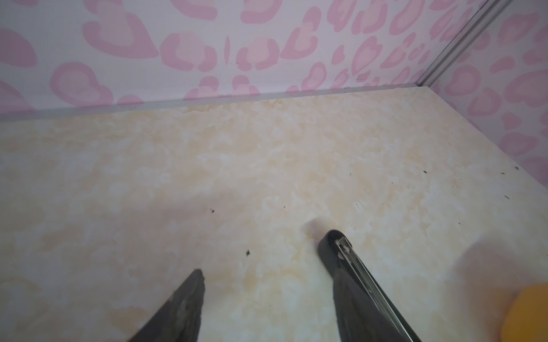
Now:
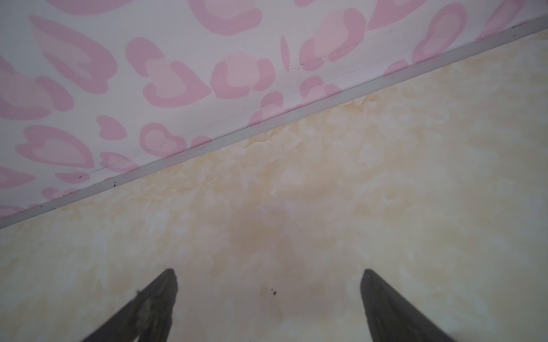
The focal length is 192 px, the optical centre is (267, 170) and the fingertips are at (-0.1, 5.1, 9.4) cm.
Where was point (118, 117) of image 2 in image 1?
[34, 41]
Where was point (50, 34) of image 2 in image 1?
out of view
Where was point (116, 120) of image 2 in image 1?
[29, 43]
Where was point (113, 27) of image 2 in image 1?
out of view
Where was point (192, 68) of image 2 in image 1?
[147, 27]
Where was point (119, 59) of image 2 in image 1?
out of view
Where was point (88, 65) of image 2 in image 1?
out of view
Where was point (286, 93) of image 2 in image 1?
[221, 81]
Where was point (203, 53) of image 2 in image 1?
[162, 19]
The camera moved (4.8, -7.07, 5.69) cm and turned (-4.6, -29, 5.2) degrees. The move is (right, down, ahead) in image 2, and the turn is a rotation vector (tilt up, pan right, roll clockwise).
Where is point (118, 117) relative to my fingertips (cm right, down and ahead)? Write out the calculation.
In image 1: (34, 41)
Lens distortion: small
With the camera's turn undone = (34, 41) rotated by (4.6, 29, -5.2) degrees = (180, 78)
Shift in x = 180 − 118 = 62 px
Pixels from centre = 180 − 267 = -87 px
Depth = (focal length × move right − pixels from centre × move ahead) ÷ shift = (192 × 4.8 − (-87) × 5.69) ÷ 62 = (921.6 − (-495.03)) ÷ 62 = 1416.63 ÷ 62 = 22.8 cm
Right of the camera ≈ -17.7 cm
Down from the camera ≈ -5.9 cm
From the fingertips = (right, down, depth) − fingertips = (-17.7, -5.9, 22.8) − (-0.1, 5.1, 9.4) = (-17.6, -11.0, 13.4) cm
Would closing now pinch that exact spot? no
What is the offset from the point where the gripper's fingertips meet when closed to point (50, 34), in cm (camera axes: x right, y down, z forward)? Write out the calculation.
In image 1: out of view, so can't triangulate
Depth by eye ≈ 16.0 cm
Right of the camera ≈ -18.2 cm
Down from the camera ≈ -10.7 cm
From the fingertips = (right, down, depth) − fingertips = (-18.2, -10.7, 16.0) − (-0.1, 5.1, 9.4) = (-18.1, -15.8, 6.6) cm
Would closing now pinch that exact spot? no
